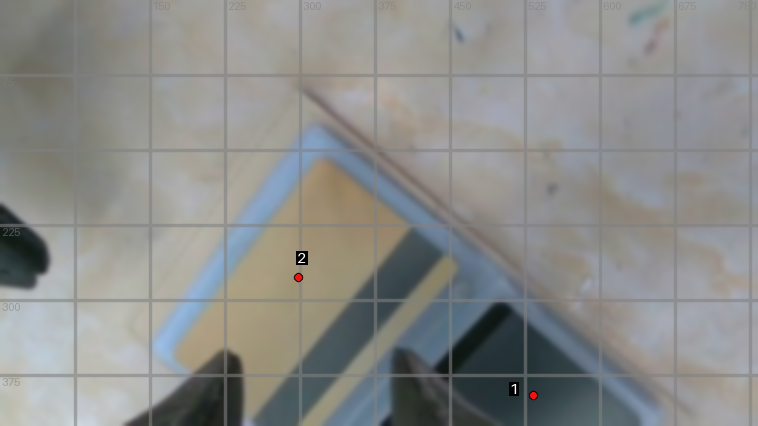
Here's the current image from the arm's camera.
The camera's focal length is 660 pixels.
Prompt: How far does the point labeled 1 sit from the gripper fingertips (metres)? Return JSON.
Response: {"estimate_m": 0.077}

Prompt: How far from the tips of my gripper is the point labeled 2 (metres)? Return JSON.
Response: {"estimate_m": 0.060}

